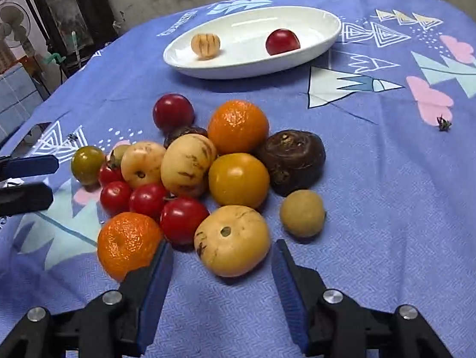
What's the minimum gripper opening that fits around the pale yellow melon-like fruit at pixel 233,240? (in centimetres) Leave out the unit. 4.1
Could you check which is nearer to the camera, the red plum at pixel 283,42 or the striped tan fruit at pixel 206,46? red plum
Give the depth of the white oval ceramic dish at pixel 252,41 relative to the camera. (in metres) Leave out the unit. 0.366
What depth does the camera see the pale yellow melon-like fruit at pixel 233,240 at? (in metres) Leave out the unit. 0.133
